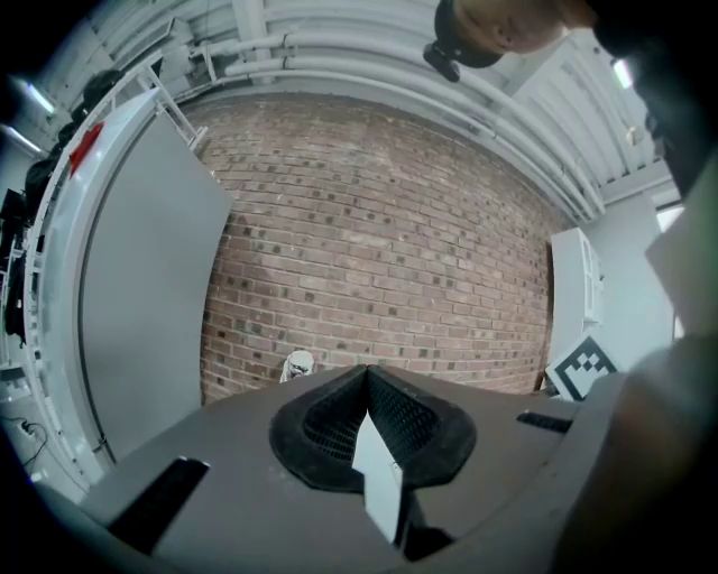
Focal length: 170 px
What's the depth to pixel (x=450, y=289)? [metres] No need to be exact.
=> around 0.76 metres
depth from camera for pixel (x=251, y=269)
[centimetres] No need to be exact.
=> around 64 centimetres
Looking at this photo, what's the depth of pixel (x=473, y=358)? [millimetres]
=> around 747 millimetres
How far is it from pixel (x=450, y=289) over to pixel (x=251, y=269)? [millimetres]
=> around 900 millimetres
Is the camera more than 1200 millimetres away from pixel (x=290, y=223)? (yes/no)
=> no
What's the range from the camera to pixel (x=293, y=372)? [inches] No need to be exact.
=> around 21 inches
